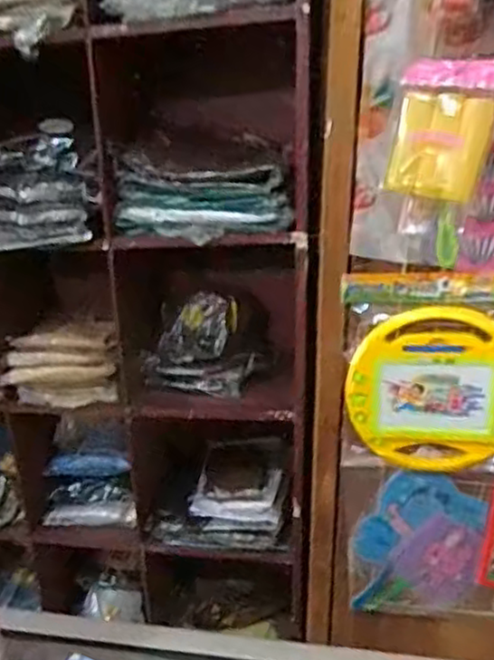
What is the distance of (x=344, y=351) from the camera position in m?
1.23

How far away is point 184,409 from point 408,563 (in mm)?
528

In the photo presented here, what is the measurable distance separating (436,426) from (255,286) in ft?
1.43

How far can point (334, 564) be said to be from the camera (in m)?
1.34

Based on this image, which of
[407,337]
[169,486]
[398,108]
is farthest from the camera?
[169,486]

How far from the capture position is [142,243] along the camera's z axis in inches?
49.86

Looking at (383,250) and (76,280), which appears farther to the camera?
(76,280)

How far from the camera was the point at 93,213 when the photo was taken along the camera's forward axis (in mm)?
1225

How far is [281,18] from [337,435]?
0.67 m

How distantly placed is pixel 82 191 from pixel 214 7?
348 mm

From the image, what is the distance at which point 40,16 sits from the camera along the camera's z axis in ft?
3.84

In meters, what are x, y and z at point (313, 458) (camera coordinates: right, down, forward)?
(0.127, 0.249, 1.312)

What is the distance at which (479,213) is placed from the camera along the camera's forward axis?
3.671 ft

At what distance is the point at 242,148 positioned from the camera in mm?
1191

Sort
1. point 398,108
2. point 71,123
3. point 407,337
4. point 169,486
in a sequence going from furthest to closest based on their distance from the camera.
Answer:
point 169,486 > point 71,123 > point 407,337 > point 398,108

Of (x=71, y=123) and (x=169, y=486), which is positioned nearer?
(x=71, y=123)

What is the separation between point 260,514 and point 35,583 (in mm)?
692

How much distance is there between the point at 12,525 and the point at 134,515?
0.31m

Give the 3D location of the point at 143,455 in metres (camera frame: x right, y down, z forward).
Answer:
(-0.213, 0.259, 1.381)

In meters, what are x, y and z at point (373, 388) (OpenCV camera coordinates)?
(0.215, 0.106, 1.205)

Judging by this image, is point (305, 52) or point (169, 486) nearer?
point (305, 52)

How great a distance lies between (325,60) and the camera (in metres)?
1.11

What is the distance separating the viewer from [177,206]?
4.081 ft
